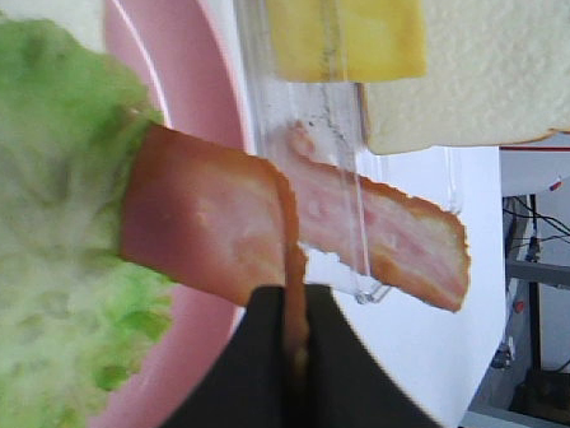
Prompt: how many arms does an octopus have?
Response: Eight

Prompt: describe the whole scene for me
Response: A dark gripper holds a bacon-like slice by the lettuce on a pink plate at the left. To the right, a clear plastic tray sits on a white surface with another bacon-like strip, a yellow cheese-like slice and white bread in or around it. Some dark cables and grey framing show at the far right edge.

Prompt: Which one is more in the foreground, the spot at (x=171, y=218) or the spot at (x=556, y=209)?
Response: spot at (x=171, y=218)

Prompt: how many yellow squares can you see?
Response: There's one yellow square, near the top.

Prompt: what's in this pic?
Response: A gripper is holding a slice of what looks like bacon over lettuce on a pink plate, with more sandwich ingredients next to it.

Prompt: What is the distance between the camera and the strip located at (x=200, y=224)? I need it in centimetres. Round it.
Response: 17

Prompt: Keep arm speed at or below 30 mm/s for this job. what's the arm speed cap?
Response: 30 mm/s

